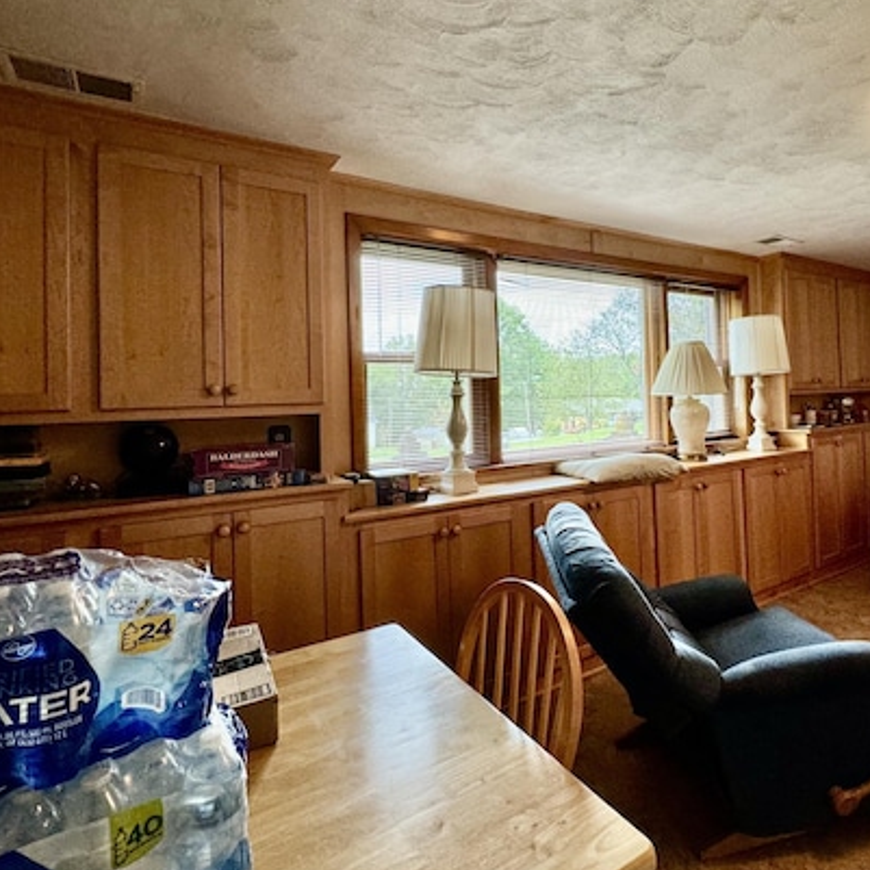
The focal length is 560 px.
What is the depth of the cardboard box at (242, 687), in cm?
103.0
